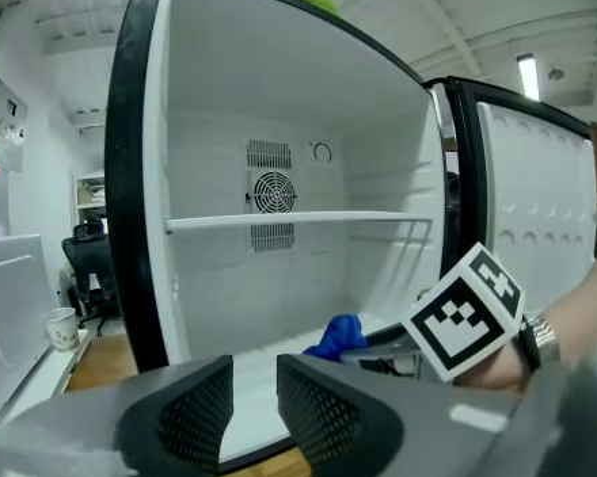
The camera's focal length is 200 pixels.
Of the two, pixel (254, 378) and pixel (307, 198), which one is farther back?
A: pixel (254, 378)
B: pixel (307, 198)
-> B
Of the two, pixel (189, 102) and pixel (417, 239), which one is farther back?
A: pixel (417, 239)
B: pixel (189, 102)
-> A
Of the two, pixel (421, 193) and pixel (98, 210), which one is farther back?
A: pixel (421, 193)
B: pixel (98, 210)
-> B
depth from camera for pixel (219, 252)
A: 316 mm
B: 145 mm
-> A
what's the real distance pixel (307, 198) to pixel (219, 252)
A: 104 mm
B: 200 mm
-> B
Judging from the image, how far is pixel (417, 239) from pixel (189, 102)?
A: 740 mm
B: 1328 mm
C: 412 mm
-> C
